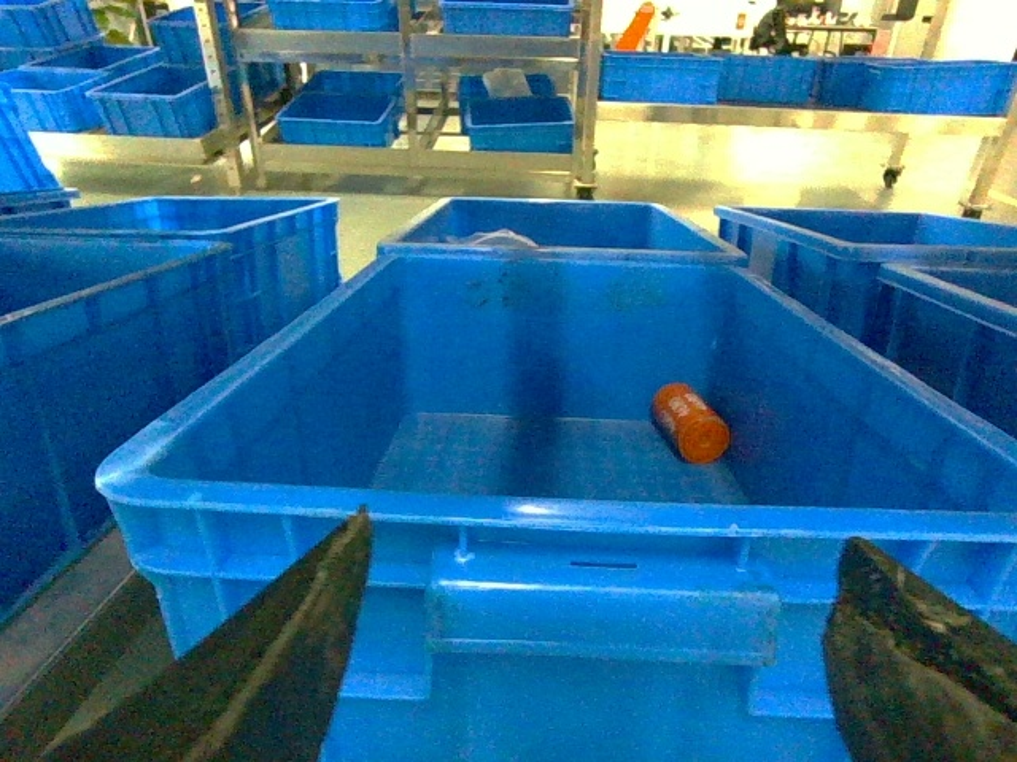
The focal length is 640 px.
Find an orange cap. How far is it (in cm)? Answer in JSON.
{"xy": [690, 424], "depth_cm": 54.2}
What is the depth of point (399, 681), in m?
0.216
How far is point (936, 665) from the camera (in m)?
0.075
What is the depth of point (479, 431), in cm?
58.8
